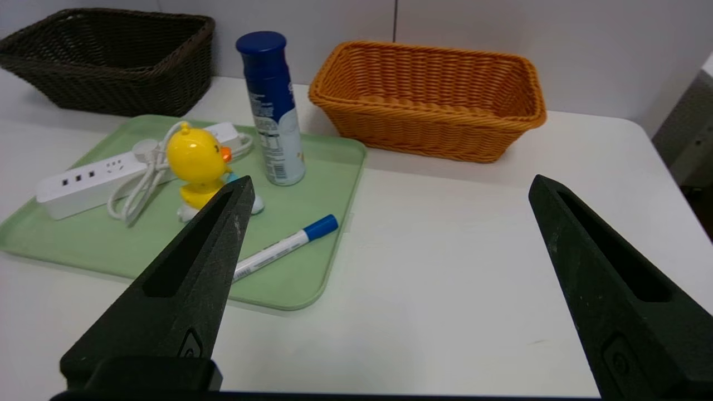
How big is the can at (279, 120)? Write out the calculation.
Physical size ≈ 17.5 cm
Edge pixels: (258, 32), (294, 183)
Apparent size = √((294 − 258)² + (183 − 32)²) = 155 px
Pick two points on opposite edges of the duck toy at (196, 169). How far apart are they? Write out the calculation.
Physical size ≈ 4.9 cm
Edge pixels: (174, 174), (227, 163)
Apparent size = √((227 − 174)² + (174 − 163)²) = 54 px
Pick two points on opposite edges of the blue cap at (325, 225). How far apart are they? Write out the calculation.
Physical size ≈ 3.5 cm
Edge pixels: (307, 235), (336, 220)
Apparent size = √((336 − 307)² + (235 − 220)²) = 33 px
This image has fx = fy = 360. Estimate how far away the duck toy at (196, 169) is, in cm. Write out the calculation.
Depth = focal length × physical size ÷ apparent size = 360 × 4.9 ÷ 54 = 32.7 cm
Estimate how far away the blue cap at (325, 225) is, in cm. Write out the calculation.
Depth = focal length × physical size ÷ apparent size = 360 × 3.5 ÷ 33 = 38.2 cm
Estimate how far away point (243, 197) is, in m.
0.110
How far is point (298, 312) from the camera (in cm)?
34.2
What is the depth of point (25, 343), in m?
0.324
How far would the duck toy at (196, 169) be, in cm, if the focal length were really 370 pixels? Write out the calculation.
Depth = focal length × physical size ÷ apparent size = 370 × 4.9 ÷ 54 = 33.6 cm
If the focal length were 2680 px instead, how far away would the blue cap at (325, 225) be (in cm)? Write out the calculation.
Depth = focal length × physical size ÷ apparent size = 2680 × 3.5 ÷ 33 = 284.2 cm
